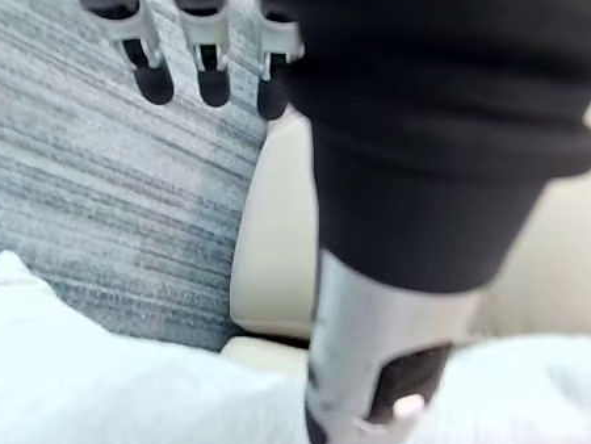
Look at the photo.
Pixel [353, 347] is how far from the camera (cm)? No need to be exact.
approximately 7 cm

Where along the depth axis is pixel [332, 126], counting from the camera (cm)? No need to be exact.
approximately 5 cm

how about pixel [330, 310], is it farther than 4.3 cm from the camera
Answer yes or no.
yes

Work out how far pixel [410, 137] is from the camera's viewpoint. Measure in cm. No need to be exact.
approximately 5 cm

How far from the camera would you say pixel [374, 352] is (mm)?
approximately 66 mm

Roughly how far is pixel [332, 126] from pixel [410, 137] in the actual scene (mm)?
approximately 10 mm

